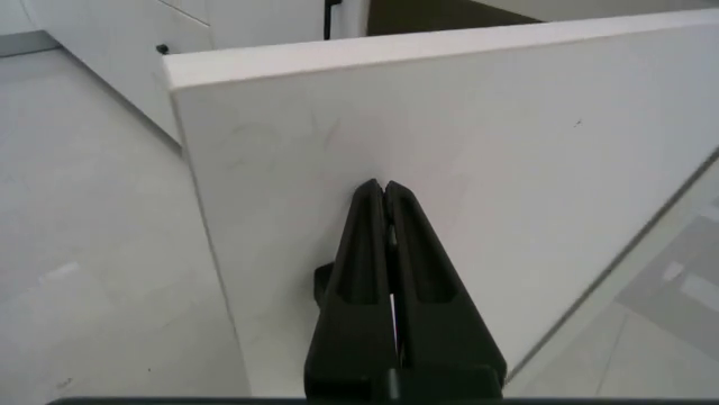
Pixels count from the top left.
Question: Let me know the depth of the spot at pixel (342, 196).
A: 23 cm B: 6 cm C: 11 cm
Answer: C

Question: So how far is the spot at pixel (30, 312) from the spot at pixel (38, 342)?
A: 11 cm B: 8 cm
Answer: B

Question: does the spot at pixel (270, 37) exceed 100 cm in distance from the camera
A: No B: Yes
Answer: A

Question: Checking: how far is the spot at pixel (32, 342) from my camera right now?
A: 68 cm B: 131 cm
Answer: A

Question: depth of the spot at pixel (391, 195)
A: 10 cm B: 5 cm C: 1 cm D: 2 cm
Answer: A

